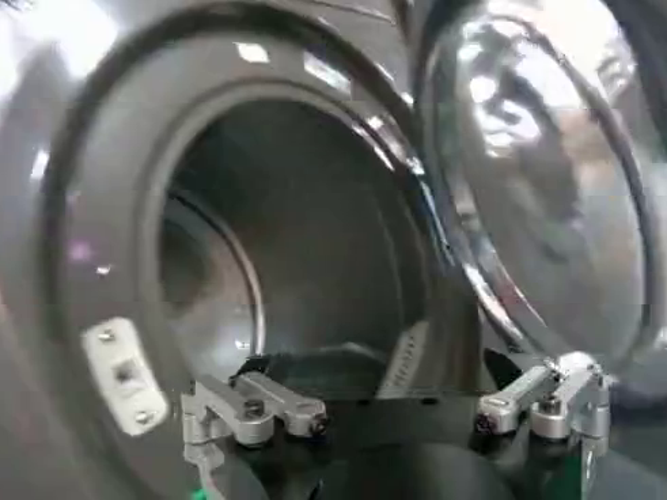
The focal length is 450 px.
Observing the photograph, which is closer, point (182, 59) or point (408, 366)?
point (182, 59)

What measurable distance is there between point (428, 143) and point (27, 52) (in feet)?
1.482

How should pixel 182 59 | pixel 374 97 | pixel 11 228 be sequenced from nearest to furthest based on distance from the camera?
pixel 11 228 < pixel 182 59 < pixel 374 97

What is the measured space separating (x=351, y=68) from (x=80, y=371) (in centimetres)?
44.1

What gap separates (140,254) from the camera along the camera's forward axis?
0.364 meters

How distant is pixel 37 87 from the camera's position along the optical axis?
1.061ft

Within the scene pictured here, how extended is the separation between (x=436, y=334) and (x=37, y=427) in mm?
478

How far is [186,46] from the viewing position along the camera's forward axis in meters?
0.418

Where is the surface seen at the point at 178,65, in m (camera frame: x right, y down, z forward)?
(-0.136, -0.163, 0.411)

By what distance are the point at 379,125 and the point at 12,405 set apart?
0.481 meters

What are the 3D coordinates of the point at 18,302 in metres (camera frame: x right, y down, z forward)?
(-0.199, 0.033, 0.300)

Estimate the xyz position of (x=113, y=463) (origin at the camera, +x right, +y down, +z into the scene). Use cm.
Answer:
(-15.4, 15.1, 32.6)

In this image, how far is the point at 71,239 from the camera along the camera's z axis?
1.095 ft

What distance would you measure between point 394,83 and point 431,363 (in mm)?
387

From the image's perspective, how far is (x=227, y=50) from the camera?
1.484 feet

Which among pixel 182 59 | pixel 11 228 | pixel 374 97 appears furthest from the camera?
pixel 374 97

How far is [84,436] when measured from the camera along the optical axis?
12.51 inches

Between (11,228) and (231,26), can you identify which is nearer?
(11,228)

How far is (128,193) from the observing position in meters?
0.365

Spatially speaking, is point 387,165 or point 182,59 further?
point 387,165

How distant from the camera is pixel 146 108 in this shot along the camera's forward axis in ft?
1.263

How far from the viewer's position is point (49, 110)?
1.073 ft

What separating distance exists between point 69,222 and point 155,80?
0.141m
